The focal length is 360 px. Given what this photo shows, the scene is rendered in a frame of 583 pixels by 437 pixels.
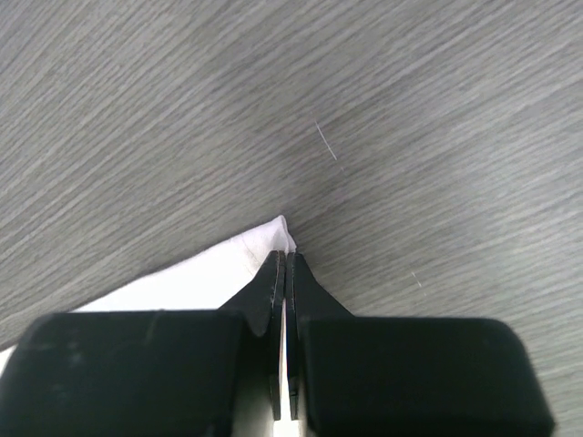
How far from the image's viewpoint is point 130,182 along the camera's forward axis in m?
0.164

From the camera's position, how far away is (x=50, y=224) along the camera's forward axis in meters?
0.182

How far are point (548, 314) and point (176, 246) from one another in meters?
0.155

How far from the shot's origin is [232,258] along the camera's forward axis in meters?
0.158

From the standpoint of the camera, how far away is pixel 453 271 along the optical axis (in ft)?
0.450

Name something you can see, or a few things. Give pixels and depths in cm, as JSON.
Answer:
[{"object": "cream shirt", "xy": [210, 268], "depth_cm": 16.2}]

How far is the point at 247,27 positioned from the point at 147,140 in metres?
0.064

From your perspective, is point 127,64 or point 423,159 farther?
point 127,64

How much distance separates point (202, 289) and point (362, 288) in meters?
0.073

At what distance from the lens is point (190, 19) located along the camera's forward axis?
140 millimetres

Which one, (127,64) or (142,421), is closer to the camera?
(142,421)

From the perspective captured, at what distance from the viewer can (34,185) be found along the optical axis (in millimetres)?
179

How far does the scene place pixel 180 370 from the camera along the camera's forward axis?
1.24 inches

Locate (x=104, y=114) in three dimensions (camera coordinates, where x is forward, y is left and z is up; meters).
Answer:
(0.159, 0.085, 0.047)

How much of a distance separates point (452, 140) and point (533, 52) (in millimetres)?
36

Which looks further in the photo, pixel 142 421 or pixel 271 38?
pixel 271 38

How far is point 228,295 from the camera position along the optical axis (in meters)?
0.164

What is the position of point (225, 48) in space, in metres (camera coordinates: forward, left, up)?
(0.139, 0.026, 0.066)
